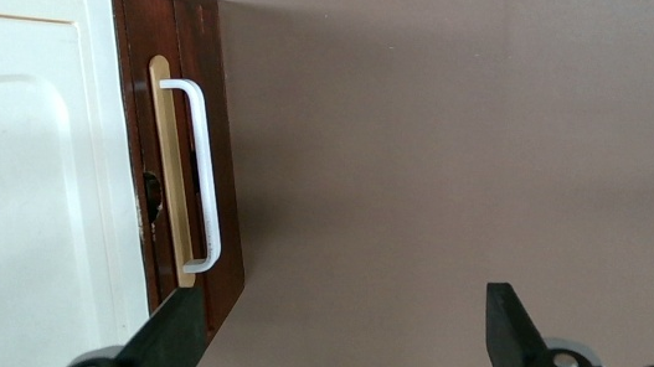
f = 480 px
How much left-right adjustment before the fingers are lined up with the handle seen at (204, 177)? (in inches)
5.2in to the left
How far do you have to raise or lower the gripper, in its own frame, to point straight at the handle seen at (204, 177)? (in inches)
1.6in down
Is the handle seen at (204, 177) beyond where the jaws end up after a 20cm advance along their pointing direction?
yes
